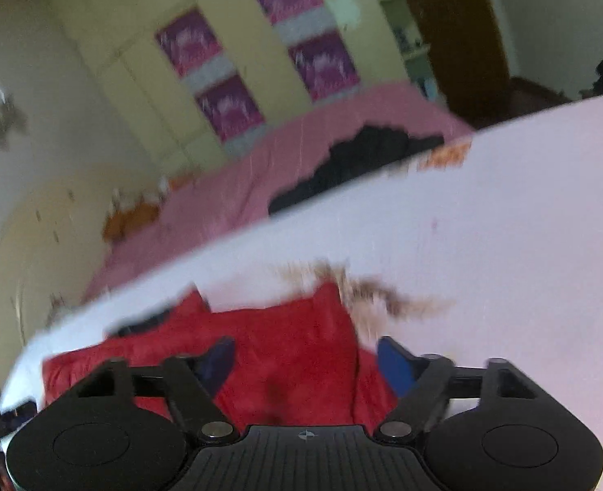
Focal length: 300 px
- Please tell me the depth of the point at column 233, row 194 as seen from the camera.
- The camera is 51.3 inches from the point at column 233, row 194.
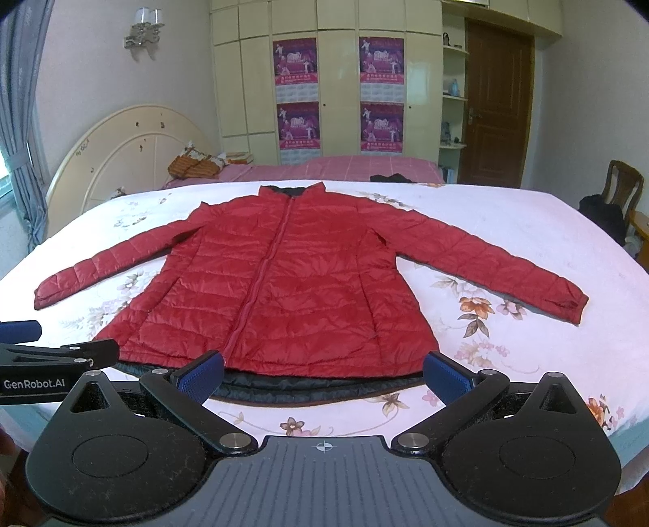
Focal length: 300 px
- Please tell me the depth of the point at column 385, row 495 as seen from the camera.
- The camera is 1.7 inches from the point at column 385, row 495.
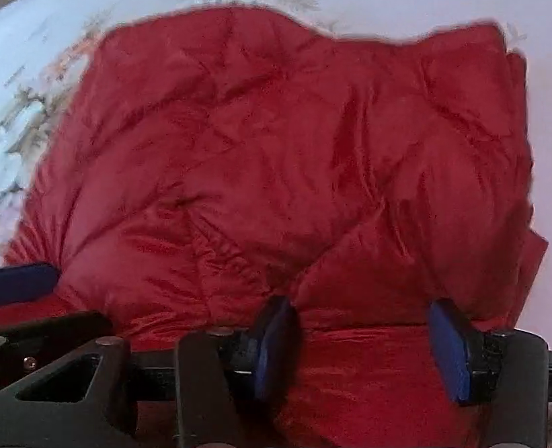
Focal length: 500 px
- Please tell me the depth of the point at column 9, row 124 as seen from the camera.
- The camera is 18.4 inches from the point at column 9, row 124.
